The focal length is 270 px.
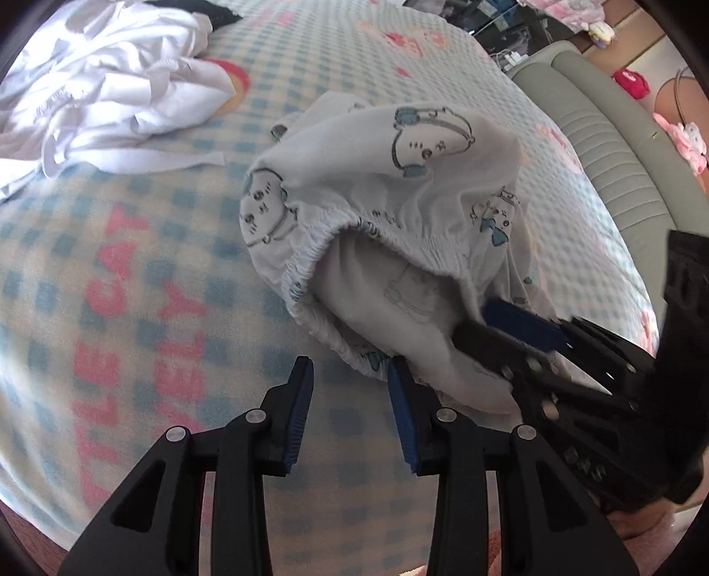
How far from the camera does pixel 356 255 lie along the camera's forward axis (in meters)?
0.103

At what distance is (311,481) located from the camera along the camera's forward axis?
0.341 feet

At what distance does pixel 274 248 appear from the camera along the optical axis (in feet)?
0.350

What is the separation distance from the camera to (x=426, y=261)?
0.106 metres

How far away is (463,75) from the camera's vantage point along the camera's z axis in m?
0.536

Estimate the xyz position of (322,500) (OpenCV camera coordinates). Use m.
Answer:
(-0.012, 0.100, 0.102)

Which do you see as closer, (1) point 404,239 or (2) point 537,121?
(1) point 404,239

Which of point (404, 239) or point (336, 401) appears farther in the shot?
point (336, 401)

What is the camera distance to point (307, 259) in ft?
0.311

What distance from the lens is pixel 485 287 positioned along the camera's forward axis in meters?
0.142

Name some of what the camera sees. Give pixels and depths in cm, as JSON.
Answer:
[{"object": "checked blanket", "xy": [133, 266], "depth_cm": 10.1}]

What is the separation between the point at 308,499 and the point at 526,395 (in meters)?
0.106

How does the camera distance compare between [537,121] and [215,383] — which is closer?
[215,383]

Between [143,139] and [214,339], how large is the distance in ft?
0.506

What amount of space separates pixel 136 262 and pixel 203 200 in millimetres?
55

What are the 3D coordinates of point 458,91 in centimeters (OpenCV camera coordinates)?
(24.3, -44.3, 44.4)

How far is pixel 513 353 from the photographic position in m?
0.104

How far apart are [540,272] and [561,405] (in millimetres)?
272
